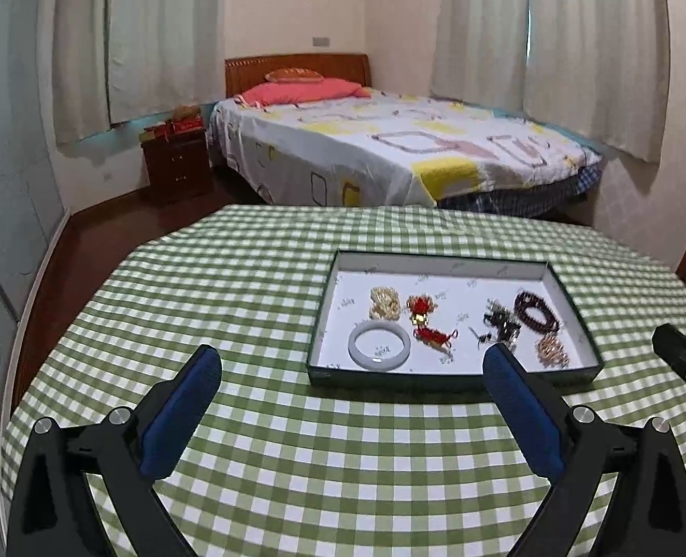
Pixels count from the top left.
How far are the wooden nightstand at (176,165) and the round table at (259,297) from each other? 188.5 centimetres.
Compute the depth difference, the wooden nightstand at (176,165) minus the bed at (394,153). 108.1 centimetres.
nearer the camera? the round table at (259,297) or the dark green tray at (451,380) The dark green tray.
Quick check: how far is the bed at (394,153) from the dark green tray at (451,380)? 62.0 centimetres.
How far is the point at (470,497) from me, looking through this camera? 20.6 centimetres.
